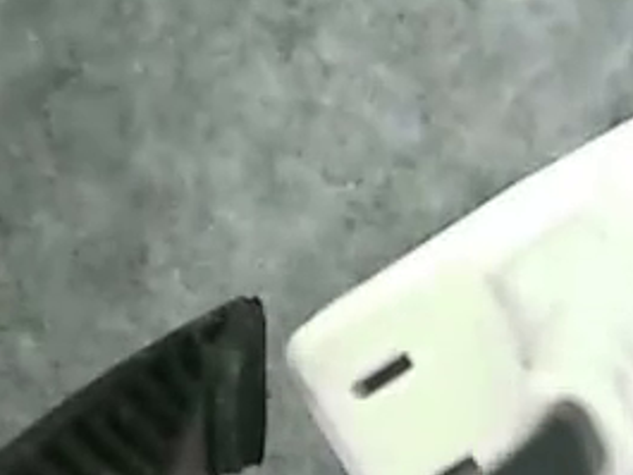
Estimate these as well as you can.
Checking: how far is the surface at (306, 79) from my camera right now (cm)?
approx. 12.2 cm
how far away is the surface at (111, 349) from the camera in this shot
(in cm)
approx. 13.4 cm
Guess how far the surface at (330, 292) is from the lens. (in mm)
approx. 130 mm
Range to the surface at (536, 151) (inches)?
approx. 4.8 in
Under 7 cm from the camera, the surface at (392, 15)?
no
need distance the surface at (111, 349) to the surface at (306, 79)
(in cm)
approx. 4.2 cm
